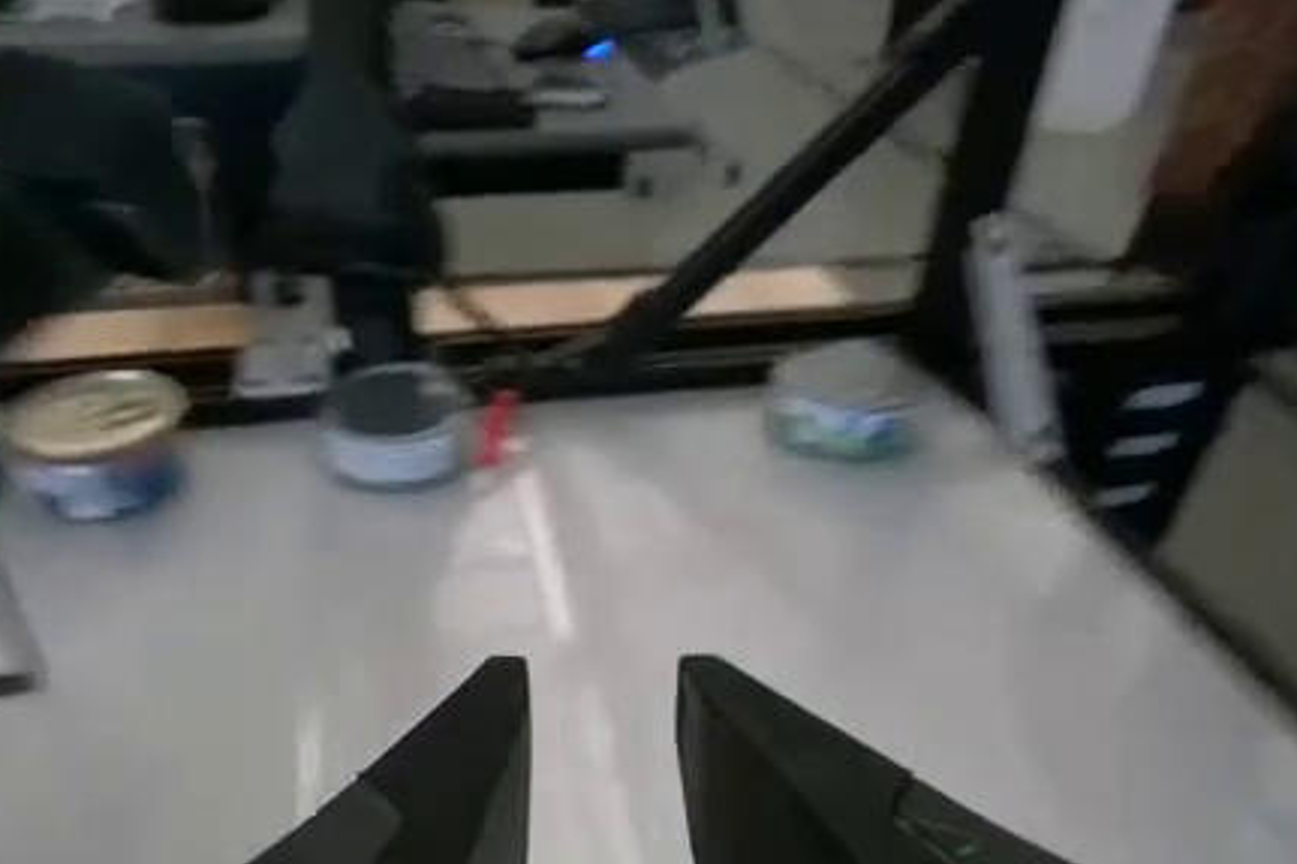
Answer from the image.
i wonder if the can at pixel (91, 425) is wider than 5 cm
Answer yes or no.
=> Yes.
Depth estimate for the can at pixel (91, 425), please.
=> It's about 50.9 cm away.
